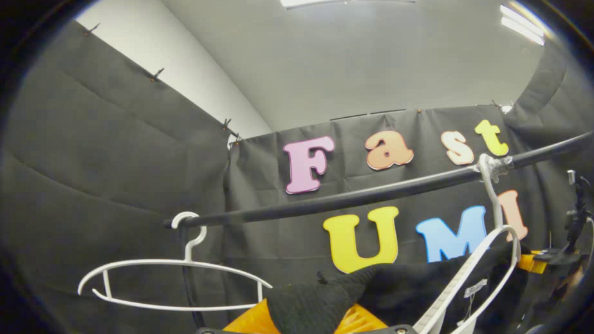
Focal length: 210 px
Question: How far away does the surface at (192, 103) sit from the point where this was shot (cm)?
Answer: Maybe 112.1 centimeters.

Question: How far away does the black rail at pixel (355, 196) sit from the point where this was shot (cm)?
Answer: Maybe 21.9 centimeters.

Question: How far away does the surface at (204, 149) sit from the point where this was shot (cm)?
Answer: Maybe 107.8 centimeters.

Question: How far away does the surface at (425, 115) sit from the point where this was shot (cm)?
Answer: Maybe 100.2 centimeters.

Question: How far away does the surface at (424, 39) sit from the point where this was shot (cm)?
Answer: Maybe 135.0 centimeters.

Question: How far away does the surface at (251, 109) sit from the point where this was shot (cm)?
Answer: Maybe 241.8 centimeters.

